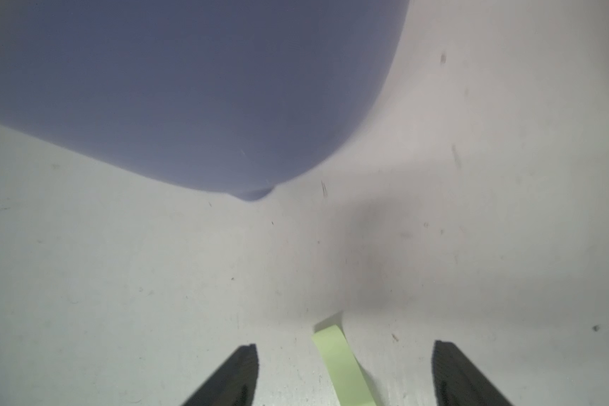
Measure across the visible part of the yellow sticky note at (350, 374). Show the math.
Actual span ≈ 1.9 cm
Edge pixels: (332, 383), (361, 370)
Span in the image = sqrt((361 - 332)^2 + (383 - 370)^2) = 32 px
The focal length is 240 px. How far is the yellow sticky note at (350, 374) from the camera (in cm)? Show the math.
Distance = focal length * actual span / span in the image = 240 * 1.9 / 32 = 14.2 cm
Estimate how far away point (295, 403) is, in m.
0.150
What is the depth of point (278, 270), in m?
0.165
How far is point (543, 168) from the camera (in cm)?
16.6
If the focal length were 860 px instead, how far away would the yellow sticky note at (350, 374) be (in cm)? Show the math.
Distance = focal length * actual span / span in the image = 860 * 1.9 / 32 = 51.1 cm
